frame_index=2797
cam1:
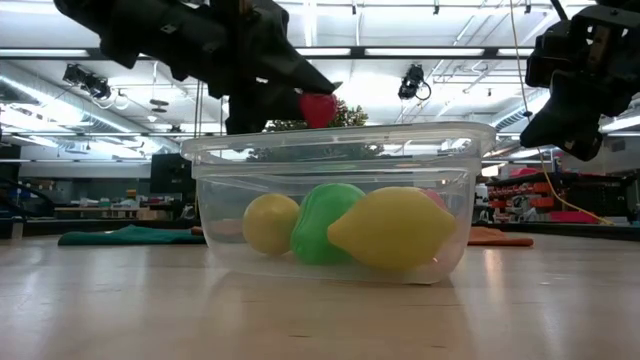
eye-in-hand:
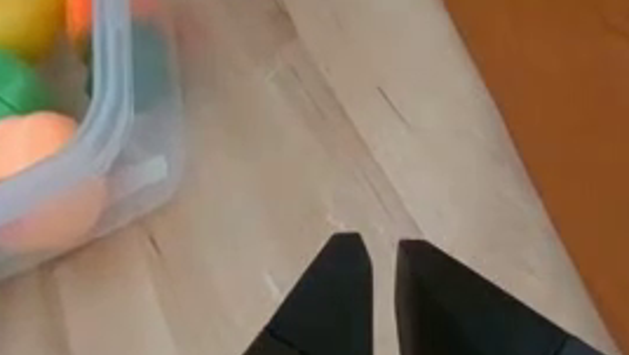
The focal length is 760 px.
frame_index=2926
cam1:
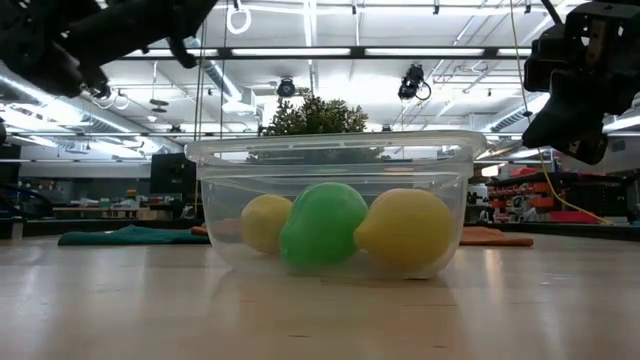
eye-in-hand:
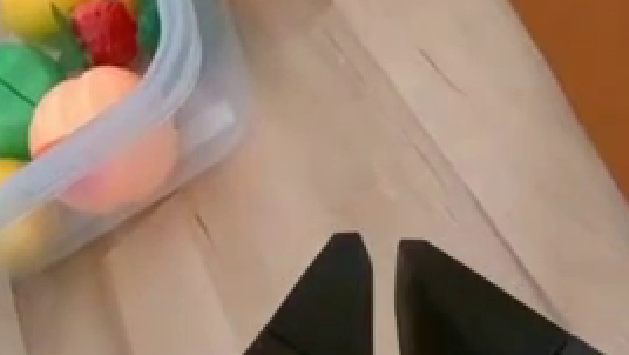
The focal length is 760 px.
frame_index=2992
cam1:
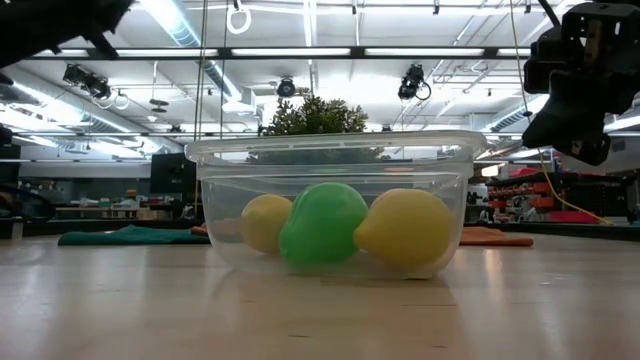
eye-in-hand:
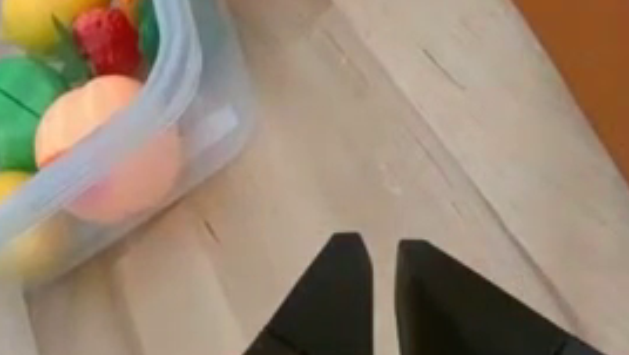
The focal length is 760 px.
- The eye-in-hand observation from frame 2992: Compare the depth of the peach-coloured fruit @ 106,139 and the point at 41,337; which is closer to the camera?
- Looks like the peach-coloured fruit @ 106,139.
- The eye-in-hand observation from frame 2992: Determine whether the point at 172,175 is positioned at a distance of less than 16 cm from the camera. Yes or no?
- No.
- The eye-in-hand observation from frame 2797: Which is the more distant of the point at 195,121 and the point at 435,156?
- The point at 195,121, I'd say.
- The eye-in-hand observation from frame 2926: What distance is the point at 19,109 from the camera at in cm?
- The depth is 30.1 cm.
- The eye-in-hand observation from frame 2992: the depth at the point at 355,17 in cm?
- The camera is 27.5 cm from the point at 355,17.
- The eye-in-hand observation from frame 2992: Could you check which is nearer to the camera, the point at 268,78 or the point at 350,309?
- The point at 350,309, it seems.
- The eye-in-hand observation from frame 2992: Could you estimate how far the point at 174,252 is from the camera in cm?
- It's 28.9 cm away.
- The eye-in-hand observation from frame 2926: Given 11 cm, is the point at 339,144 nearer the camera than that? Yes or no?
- No.
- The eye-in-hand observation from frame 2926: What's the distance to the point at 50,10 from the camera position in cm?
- The depth is 31.8 cm.
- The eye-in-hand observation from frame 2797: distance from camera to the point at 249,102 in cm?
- 28.9 cm.
